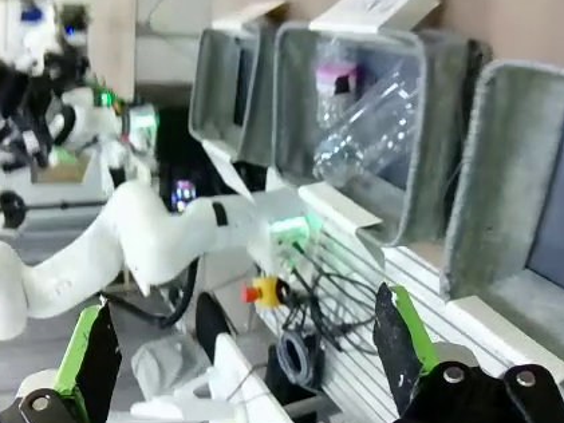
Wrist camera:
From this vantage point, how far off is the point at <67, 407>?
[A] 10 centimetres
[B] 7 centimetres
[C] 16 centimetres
[A] 10 centimetres
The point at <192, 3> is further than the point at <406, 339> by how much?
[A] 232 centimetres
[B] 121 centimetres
[A] 232 centimetres
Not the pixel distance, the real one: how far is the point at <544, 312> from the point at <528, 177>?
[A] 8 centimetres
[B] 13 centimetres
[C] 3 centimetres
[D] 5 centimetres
[B] 13 centimetres
